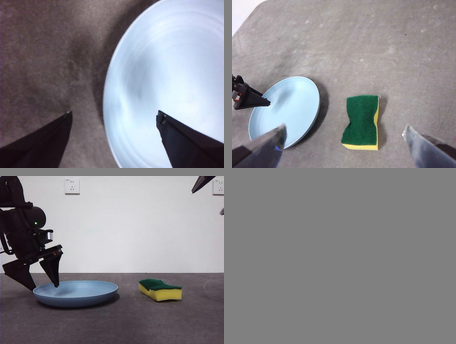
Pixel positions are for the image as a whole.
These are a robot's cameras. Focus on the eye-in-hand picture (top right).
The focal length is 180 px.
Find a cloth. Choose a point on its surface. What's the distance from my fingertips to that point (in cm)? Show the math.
Where the fingertips would meet: at (346, 129), depth ≈ 13.4 cm
Cloth: at (362, 121), depth ≈ 33.8 cm
Ahead = object depth − fingertip depth = 33.8 − 13.4 = 20.4 cm
Right of the fingertips ≈ 3.0 cm
Down from the fingertips ≈ 2.4 cm
Distance = √(ahead² + right² + down²) = √(20.4² + 3.0² + 2.4²) = 20.8 cm
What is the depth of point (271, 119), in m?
0.467
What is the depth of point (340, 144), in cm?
36.4
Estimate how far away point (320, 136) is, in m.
0.392
